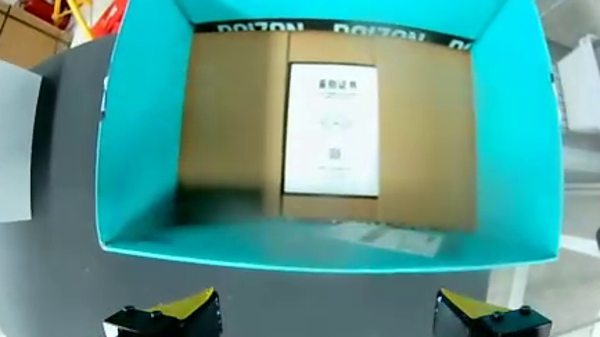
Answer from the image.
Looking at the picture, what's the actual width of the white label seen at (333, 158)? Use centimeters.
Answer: 10.9 cm.
